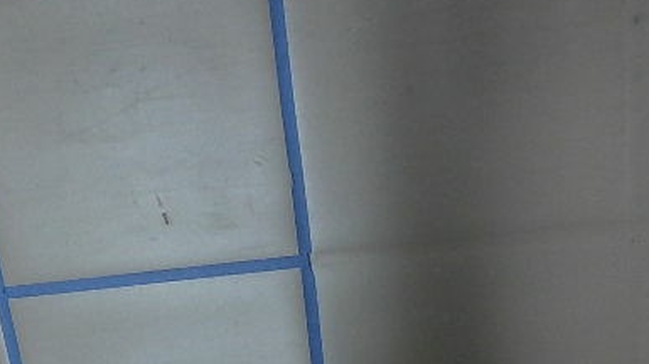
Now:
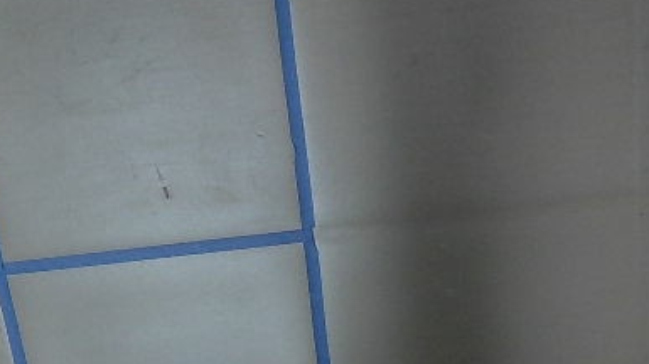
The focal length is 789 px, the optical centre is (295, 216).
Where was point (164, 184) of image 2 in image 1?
[163, 210]
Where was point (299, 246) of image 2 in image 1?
[296, 272]
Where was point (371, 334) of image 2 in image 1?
[367, 358]
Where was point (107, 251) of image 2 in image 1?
[106, 276]
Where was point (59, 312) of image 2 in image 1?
[60, 335]
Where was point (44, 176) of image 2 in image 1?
[45, 202]
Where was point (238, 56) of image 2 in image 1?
[236, 85]
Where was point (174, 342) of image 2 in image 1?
out of view
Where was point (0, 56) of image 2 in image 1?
[3, 85]
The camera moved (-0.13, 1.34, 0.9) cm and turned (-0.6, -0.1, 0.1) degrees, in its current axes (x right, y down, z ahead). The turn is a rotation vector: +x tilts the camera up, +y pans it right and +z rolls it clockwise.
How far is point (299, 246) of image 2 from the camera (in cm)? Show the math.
Match in image 1: (296, 272)
Lens distortion: small
With the camera's turn undone = (296, 272) rotated by (0.6, 0.1, -0.1) degrees = (297, 264)
Parallax in y = 264 - 246 = 18 px
Pixels from centre = 264 - 216 = 48 px
Depth = (focal length * move down - pixels from centre * move ahead) / parallax = (789 * 1.34 - 48 * 0.9) / 18 = (1057.26 - 43.2) / 18 = 1014.06 / 18 = 56.3 cm
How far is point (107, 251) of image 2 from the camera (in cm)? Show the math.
Match in image 1: (106, 276)
Lens distortion: small
With the camera's turn undone = (106, 276) rotated by (0.6, 0.1, -0.1) degrees = (108, 268)
Parallax in y = 268 - 251 = 17 px
Pixels from centre = 268 - 216 = 52 px
Depth = (focal length * move down - pixels from centre * move ahead) / parallax = (789 * 1.34 - 52 * 0.9) / 17 = (1057.26 - 46.8) / 17 = 1010.46 / 17 = 59.4 cm
